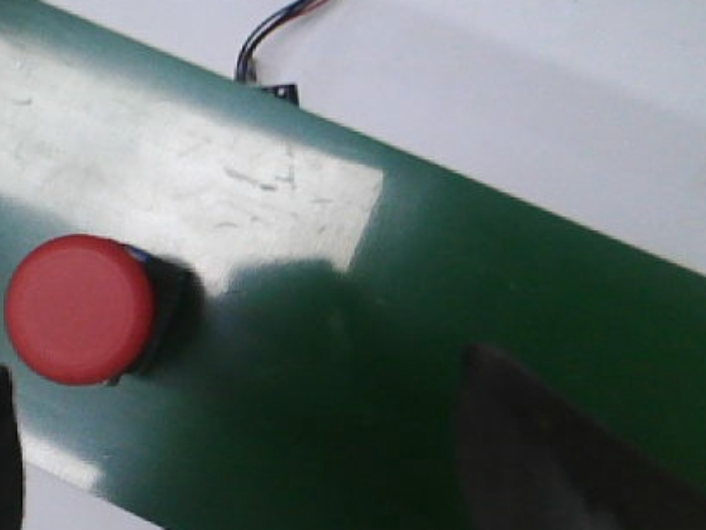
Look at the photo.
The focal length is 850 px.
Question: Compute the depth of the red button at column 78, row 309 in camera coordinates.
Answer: roughly 17.9cm

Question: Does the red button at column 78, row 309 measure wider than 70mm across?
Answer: no

